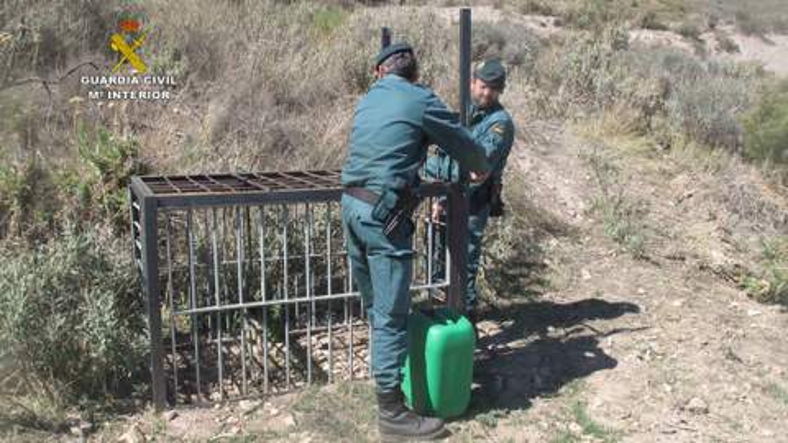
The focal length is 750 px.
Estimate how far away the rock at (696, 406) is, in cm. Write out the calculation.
Endpoints: (684, 407), (708, 407)
True size ≈ 14.0 cm
Size in pixels = 708 − 684 = 24 px
Depth = focal length × true size / size in pixels = 750 × 14.0 / 24 = 437.5 cm
